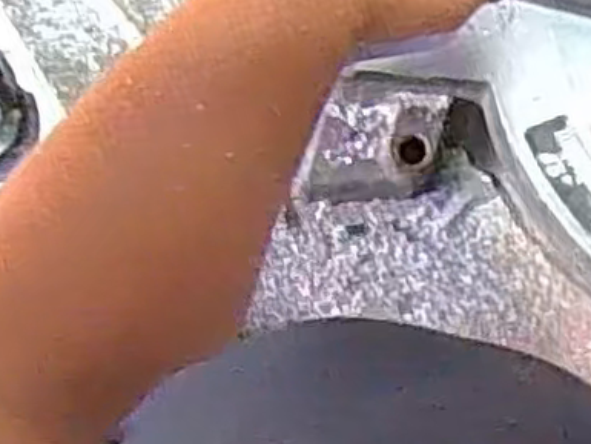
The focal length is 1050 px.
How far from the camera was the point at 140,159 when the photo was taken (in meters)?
0.291

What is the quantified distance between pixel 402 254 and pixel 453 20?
0.175 meters

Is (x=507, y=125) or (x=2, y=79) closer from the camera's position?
(x=507, y=125)

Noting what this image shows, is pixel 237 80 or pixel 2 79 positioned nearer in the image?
pixel 237 80

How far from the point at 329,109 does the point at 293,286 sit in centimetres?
10.4

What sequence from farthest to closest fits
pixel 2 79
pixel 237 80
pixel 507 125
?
pixel 2 79, pixel 507 125, pixel 237 80

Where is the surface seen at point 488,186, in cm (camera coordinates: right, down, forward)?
(10.8, -1.9, 60.0)

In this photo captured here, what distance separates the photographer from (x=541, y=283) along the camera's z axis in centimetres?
59.9

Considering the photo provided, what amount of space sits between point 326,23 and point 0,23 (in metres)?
0.304

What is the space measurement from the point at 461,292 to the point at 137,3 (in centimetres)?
25.1

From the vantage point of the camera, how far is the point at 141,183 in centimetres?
28.6

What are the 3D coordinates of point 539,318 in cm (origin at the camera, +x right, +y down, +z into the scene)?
(13.6, 5.5, 59.9)

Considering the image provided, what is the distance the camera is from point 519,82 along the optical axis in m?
0.530

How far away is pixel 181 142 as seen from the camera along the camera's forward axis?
30.3 cm

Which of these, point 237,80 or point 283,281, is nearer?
point 237,80

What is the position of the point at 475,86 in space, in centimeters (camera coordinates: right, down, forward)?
(8.8, -6.6, 53.1)

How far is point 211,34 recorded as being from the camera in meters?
0.333

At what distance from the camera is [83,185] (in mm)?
275

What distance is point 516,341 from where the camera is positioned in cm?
59.6

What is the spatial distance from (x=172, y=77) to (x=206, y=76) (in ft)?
0.040

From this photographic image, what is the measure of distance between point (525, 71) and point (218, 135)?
261 mm

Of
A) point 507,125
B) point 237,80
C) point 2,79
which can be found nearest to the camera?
point 237,80

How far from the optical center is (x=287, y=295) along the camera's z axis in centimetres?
60.1
